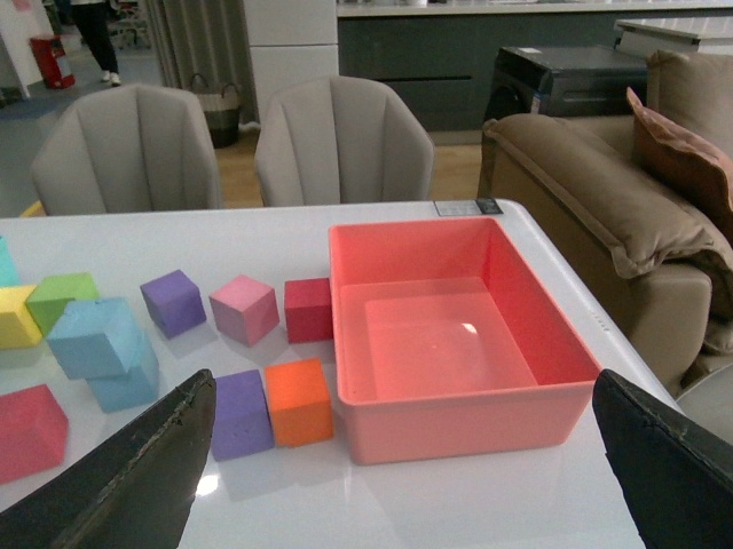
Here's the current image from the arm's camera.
### Can you measure the surface at [142, 138] to the surface at [365, 138], in centimetres? Answer in a sentence.
It's about 57.6 cm.

### Find the distance between the surface at [175, 273] and the surface at [341, 151]. Measure in centimetres. Tell me briefly.
Roughly 67.3 cm.

### Guess how far the surface at [142, 138] is from the lens. Measure in centimetres. Answer in a sentence.
I'd estimate 116.8 cm.

### Under 69 cm from the camera, the surface at [656, 121]? Answer yes or no.
No.

### Give me the direct distance from the surface at [336, 421] to the surface at [92, 196]. Measure in centimetres. Tell me briefly.
~106.3 cm

### please estimate depth for the surface at [365, 138]
Measure in centimetres. Tell me briefly.
Estimated at 116.6 cm.

### Compute the depth of the surface at [175, 273] in camera coordinates. Measure in centimetres. Tell me briefly.
Somewhere near 61.8 cm.

### Camera-to-surface at [336, 421] range, in centimetres? Answer in a sentence.
It's about 49.1 cm away.

